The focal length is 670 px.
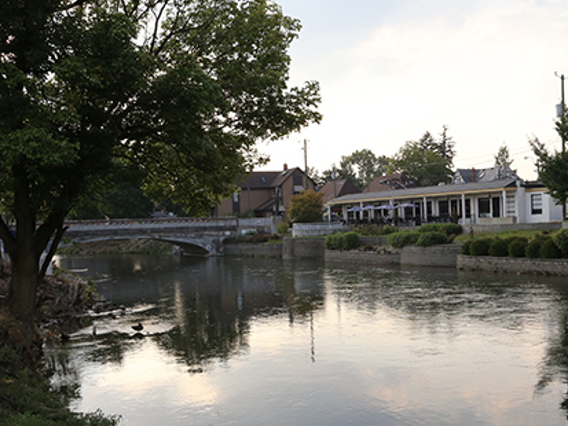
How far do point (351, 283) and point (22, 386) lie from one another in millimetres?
25289

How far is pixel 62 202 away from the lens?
15160 millimetres

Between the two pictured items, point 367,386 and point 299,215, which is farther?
point 299,215

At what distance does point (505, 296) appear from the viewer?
25881 millimetres

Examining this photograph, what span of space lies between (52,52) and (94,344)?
833 centimetres

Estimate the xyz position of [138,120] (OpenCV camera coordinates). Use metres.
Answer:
(-3.20, -2.03, 15.22)

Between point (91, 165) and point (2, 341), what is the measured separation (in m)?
4.20

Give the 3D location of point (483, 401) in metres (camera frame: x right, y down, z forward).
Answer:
(3.50, 3.32, 11.33)

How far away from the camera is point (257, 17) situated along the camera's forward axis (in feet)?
54.4

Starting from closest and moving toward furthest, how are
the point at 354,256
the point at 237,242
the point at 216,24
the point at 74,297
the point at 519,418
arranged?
the point at 519,418 < the point at 216,24 < the point at 74,297 < the point at 354,256 < the point at 237,242

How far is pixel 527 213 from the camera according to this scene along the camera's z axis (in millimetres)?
56530

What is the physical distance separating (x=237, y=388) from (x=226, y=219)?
57.3 m

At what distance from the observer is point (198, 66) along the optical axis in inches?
581

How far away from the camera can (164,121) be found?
15.3 m

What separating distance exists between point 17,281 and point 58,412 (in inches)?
280

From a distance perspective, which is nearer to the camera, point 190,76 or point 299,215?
point 190,76

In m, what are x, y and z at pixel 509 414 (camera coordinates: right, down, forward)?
(3.69, 3.30, 10.51)

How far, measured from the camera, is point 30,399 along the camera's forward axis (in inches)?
396

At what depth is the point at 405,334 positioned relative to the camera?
18.7 metres

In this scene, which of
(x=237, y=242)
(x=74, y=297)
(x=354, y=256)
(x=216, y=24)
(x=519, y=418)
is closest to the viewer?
(x=519, y=418)

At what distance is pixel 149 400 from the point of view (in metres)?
12.5

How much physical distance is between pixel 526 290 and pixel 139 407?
19.9m
